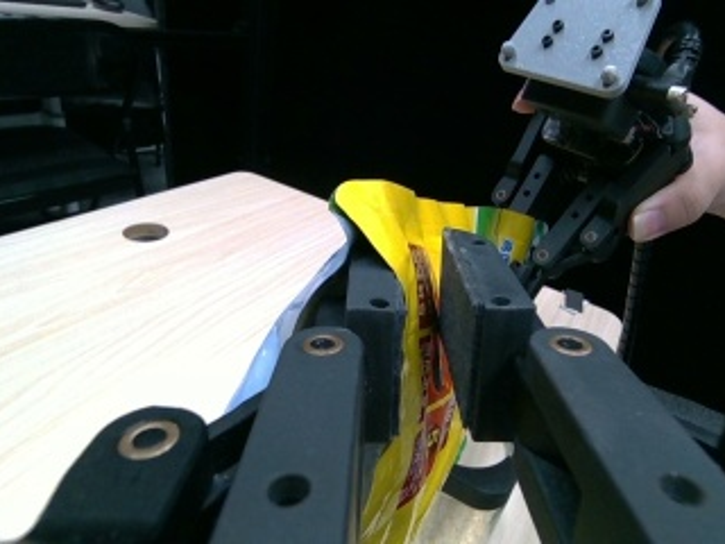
Where along the depth axis is point (268, 69), counting from the camera in cm?
141.5 cm

From the camera, how far is point (189, 375) in cm?
39.6 cm

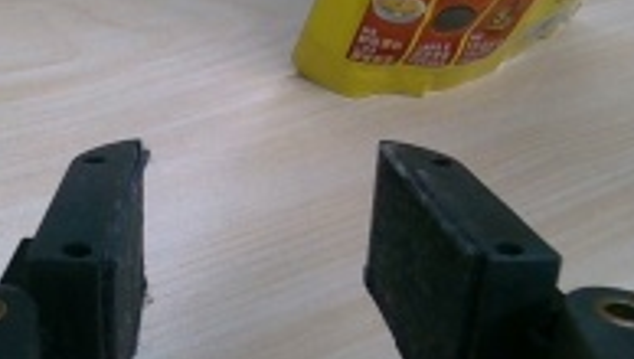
Where along the depth axis is point (8, 66), counting from the camera in cm?
18.2 cm

From the camera, how far is point (122, 210) in cm?
8.8 cm

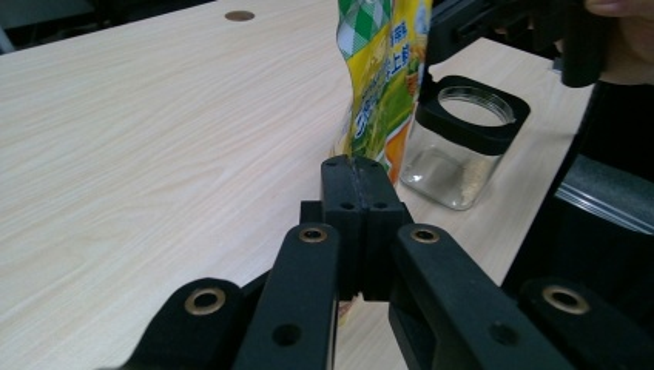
Where along the depth axis is point (383, 236), counting from the camera in cm?
8.6 cm

From the camera, how far is point (173, 154) in cm?
31.3 cm

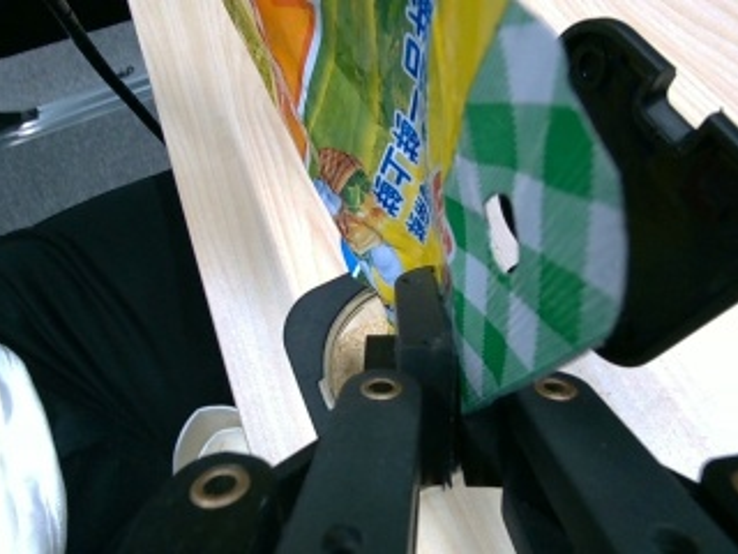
Where along the depth axis is point (254, 268), counting from the camera in cm?
28.0 cm

From the camera, how far is point (215, 292) in cm?
27.7 cm

